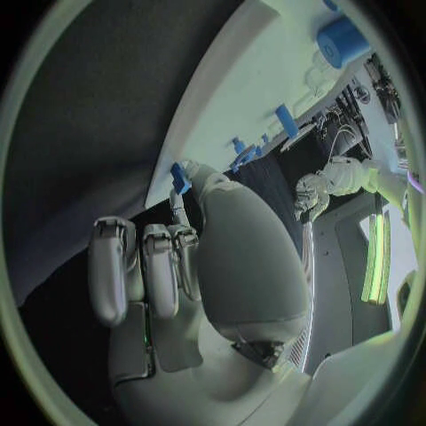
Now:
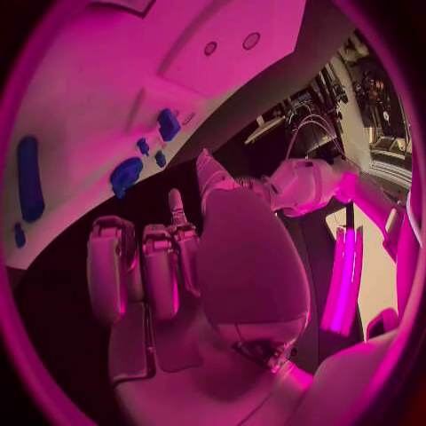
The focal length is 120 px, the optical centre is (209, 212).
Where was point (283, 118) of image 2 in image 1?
[314, 125]
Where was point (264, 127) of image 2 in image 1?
[298, 135]
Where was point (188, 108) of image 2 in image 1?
hidden
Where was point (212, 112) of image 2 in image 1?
hidden
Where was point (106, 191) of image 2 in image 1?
[226, 166]
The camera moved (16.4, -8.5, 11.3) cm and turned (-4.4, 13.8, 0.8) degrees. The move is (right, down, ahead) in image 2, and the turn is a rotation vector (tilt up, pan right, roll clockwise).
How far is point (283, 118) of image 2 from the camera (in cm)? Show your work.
Same point in image 1: (314, 125)
Lens distortion: too large to triangulate
Estimated depth ≈ 102.0 cm
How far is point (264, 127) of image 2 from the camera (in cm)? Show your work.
Same point in image 1: (298, 135)
Lens distortion: too large to triangulate
Estimated depth ≈ 117.8 cm
